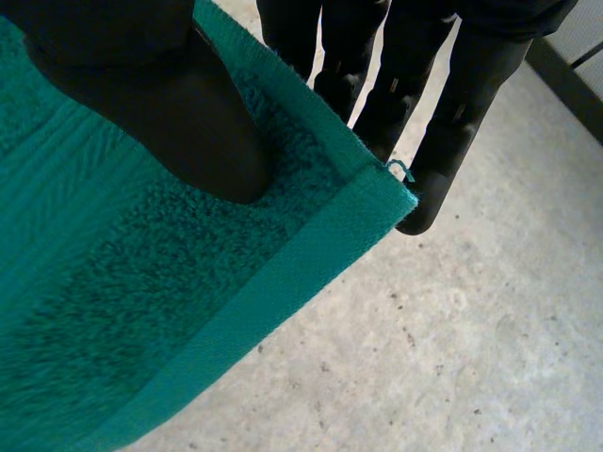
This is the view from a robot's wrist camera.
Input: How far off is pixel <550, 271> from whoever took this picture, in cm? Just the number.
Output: 84.2
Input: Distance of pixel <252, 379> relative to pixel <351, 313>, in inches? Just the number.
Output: 7.8
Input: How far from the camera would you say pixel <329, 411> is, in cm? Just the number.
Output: 56.4
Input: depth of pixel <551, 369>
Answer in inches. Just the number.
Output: 29.2
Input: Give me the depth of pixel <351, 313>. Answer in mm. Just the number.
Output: 634
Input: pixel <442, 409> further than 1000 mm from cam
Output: No.
